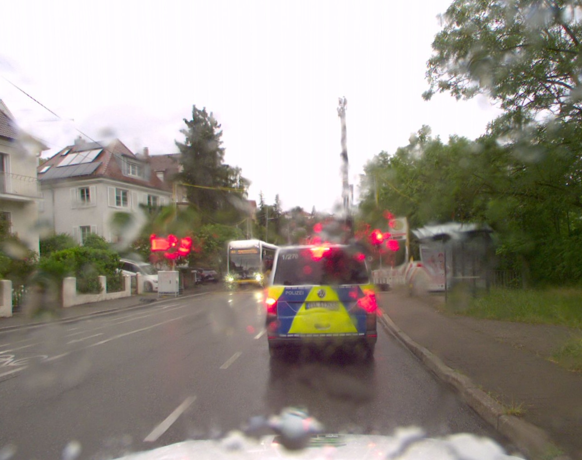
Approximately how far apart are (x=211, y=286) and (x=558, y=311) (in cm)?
2626

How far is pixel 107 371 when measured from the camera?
6700mm

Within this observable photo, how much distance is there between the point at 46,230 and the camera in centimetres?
3396

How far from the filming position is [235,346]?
28.5 feet

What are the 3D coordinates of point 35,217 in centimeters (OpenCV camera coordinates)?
(-1400, -60, 2489)

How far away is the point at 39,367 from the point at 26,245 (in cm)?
2025

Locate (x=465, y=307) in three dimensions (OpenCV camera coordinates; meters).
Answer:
(4.95, 2.18, 12.28)

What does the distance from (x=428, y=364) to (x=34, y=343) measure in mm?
7801

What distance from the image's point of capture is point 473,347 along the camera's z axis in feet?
23.5

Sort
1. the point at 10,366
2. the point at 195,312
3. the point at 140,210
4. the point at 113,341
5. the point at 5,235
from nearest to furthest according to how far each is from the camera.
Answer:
the point at 10,366 < the point at 113,341 < the point at 195,312 < the point at 5,235 < the point at 140,210

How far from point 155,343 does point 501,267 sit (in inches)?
718

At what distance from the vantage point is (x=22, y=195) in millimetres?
23401

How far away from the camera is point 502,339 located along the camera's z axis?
796 centimetres

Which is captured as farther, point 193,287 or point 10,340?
point 193,287

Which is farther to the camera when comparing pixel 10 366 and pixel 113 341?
pixel 113 341

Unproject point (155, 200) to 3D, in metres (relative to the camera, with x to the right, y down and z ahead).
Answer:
(-12.47, -2.58, 41.65)

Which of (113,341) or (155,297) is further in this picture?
(155,297)

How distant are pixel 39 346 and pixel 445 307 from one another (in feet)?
34.5

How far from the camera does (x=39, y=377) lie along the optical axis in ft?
20.7

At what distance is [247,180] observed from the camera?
215 ft

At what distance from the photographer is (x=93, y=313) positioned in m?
15.8

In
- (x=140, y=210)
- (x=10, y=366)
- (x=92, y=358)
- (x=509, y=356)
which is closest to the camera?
(x=509, y=356)

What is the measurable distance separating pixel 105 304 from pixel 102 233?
16.9 m
